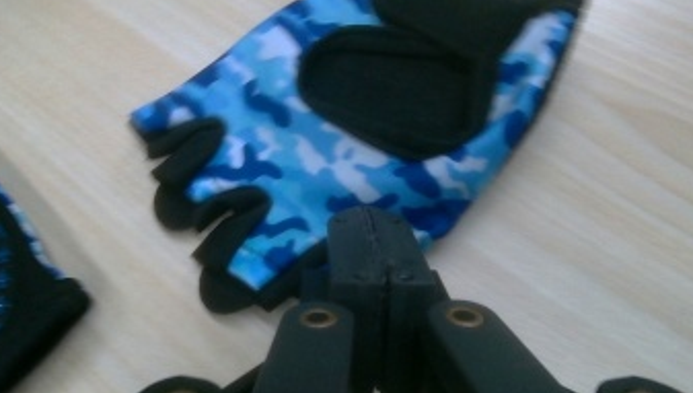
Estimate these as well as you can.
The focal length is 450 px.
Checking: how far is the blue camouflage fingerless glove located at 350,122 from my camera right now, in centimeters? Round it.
I'd say 11 centimeters.
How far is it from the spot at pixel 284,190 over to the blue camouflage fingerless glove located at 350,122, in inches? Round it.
Roughly 1 inch.
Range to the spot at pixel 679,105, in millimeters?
It's about 139 millimeters away.
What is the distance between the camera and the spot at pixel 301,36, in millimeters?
Roughly 139 millimeters.
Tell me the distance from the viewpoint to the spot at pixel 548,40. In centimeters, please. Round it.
I'd say 13 centimeters.
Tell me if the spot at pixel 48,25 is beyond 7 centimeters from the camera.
Yes
